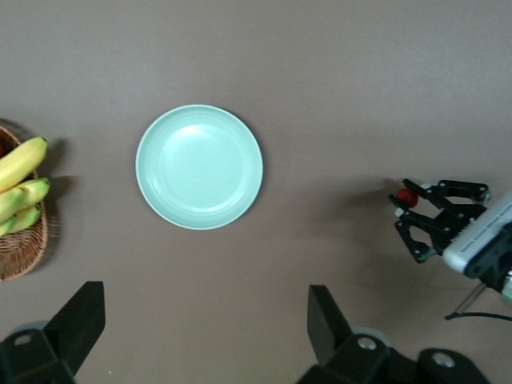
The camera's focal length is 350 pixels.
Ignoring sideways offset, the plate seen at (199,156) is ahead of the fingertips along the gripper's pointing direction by 40 cm.
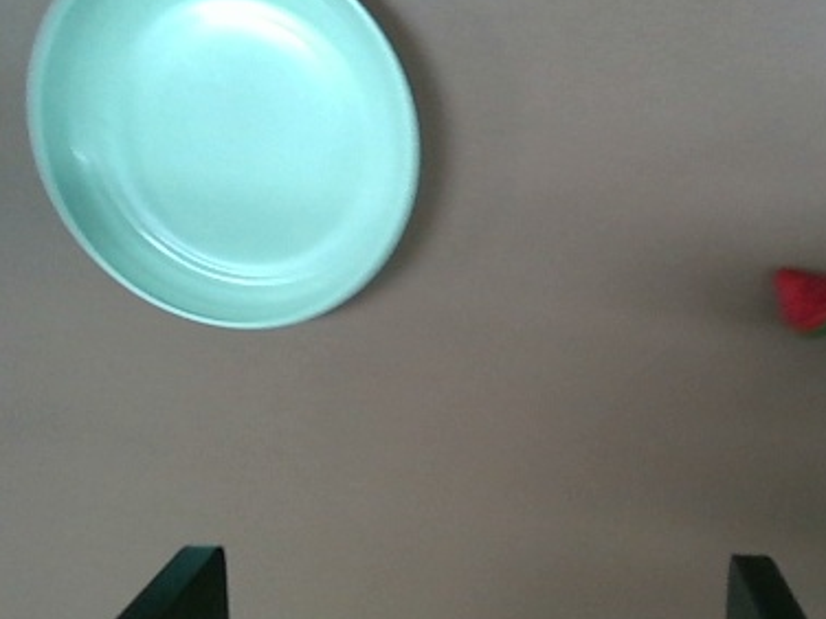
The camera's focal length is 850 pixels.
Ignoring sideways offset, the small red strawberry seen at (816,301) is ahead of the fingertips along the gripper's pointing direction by 26 cm.
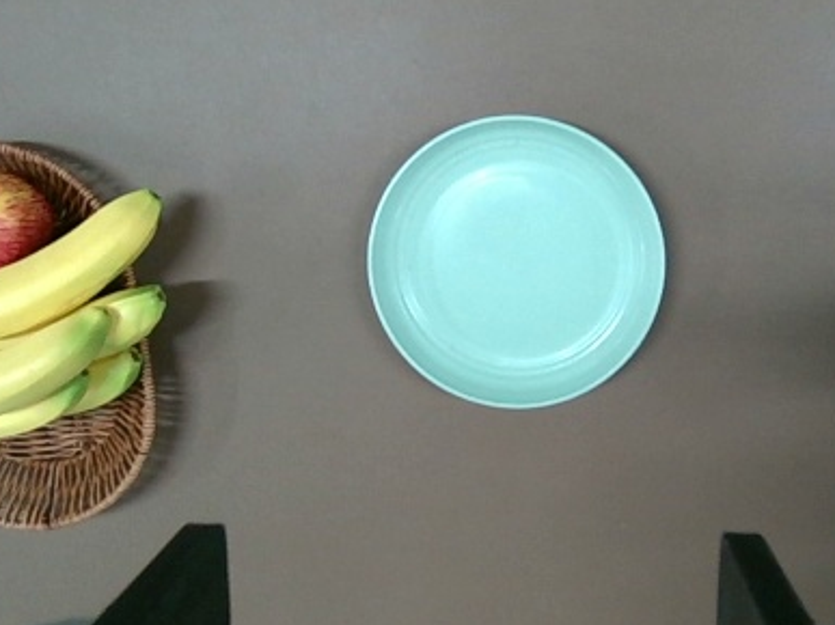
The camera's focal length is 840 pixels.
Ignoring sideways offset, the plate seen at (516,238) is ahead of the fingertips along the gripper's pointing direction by 42 cm.
